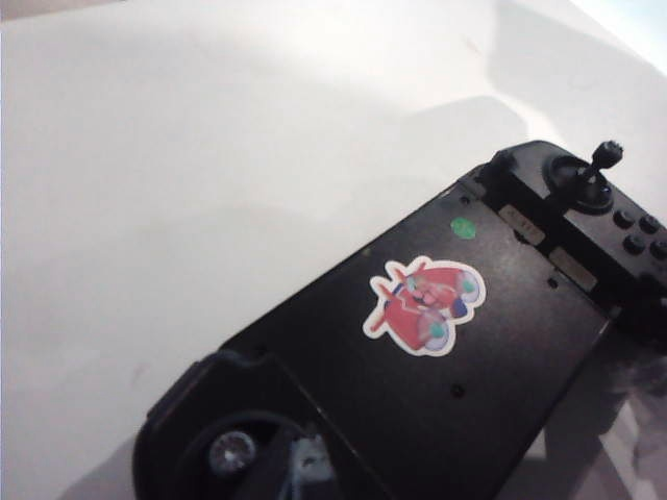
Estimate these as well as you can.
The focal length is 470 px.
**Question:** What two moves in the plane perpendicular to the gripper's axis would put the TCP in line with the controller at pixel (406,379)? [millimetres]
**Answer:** Right by 28 mm, down by 22 mm

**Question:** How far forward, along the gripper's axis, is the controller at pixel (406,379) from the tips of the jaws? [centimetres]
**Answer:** 4.0 cm

